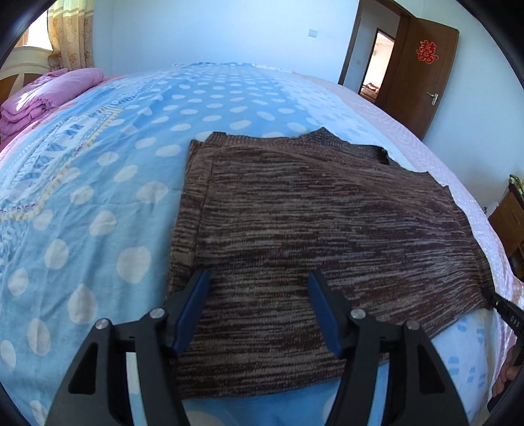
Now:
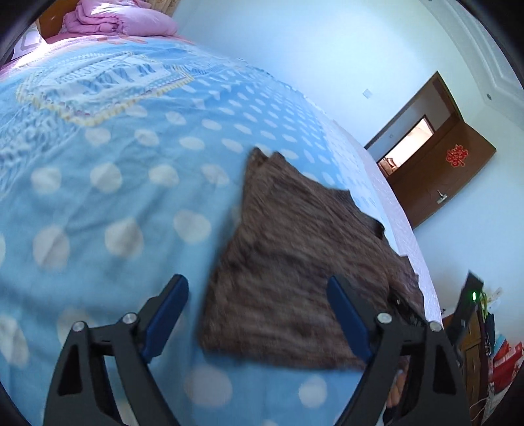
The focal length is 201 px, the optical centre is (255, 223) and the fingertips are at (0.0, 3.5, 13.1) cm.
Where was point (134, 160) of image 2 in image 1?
[74, 224]
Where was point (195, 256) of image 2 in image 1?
[141, 296]
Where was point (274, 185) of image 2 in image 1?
[215, 163]
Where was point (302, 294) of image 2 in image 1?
[285, 291]
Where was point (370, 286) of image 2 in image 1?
[390, 234]
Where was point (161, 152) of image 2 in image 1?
[97, 201]
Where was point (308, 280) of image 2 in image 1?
[289, 269]
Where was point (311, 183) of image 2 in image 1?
[271, 140]
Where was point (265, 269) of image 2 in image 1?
[218, 283]
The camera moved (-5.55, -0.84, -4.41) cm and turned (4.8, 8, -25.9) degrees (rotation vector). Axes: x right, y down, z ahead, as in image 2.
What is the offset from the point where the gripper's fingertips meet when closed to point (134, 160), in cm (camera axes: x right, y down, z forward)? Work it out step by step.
Match in image 1: (74, 224)
Lens distortion: too large to triangulate
Estimated depth ≈ 14.6 cm
Right of the camera ≈ -10.6 cm
Down from the camera ≈ -5.5 cm
Offset = (right, down, depth) - fingertips = (-10.6, -5.5, 14.6) - (0.0, 3.5, 13.1) = (-10.6, -9.0, 1.5) cm
Is that point where the fingertips would close? no
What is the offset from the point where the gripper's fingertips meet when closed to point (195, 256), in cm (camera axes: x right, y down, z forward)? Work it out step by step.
Match in image 1: (141, 296)
Lens distortion: too large to triangulate
Estimated depth ≈ 13.3 cm
Right of the camera ≈ -4.2 cm
Down from the camera ≈ 2.3 cm
Offset = (right, down, depth) - fingertips = (-4.2, 2.3, 13.3) - (0.0, 3.5, 13.1) = (-4.2, -1.2, 0.2) cm
Is that point where the fingertips would close? maybe
